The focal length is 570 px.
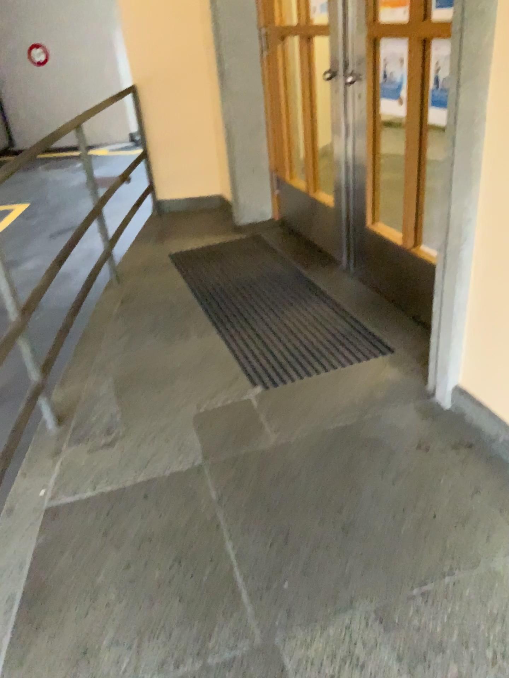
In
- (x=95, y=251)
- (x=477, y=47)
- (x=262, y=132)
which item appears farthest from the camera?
(x=262, y=132)

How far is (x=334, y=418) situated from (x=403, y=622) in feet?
2.66

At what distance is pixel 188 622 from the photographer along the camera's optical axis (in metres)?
1.43

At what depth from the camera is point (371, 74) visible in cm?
254

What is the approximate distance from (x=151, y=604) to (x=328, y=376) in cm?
114

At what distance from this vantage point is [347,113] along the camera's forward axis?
8.93 feet

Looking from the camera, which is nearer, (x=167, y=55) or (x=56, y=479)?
(x=56, y=479)

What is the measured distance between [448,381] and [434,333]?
19 cm

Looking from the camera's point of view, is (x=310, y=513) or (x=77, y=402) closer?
(x=310, y=513)

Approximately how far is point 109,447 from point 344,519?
899 mm

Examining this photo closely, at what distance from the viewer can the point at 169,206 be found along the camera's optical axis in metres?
4.50

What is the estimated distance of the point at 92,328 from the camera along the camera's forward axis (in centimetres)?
290

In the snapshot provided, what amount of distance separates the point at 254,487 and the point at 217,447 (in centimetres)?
25

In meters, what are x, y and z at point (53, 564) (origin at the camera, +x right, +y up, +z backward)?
(-0.58, -0.67, -1.63)

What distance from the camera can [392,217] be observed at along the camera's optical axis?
12.6ft

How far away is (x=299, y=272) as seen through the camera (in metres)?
3.27

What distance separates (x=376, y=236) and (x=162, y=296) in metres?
1.20

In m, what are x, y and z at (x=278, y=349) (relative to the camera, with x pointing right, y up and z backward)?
(0.11, -0.08, -2.53)

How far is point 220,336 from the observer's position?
2.68 m

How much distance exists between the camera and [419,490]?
68.5 inches

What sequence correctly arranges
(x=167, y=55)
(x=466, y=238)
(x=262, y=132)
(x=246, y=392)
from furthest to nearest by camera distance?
(x=167, y=55) > (x=262, y=132) > (x=246, y=392) > (x=466, y=238)

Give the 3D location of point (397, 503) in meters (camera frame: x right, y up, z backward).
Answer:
(0.43, -0.52, -1.70)
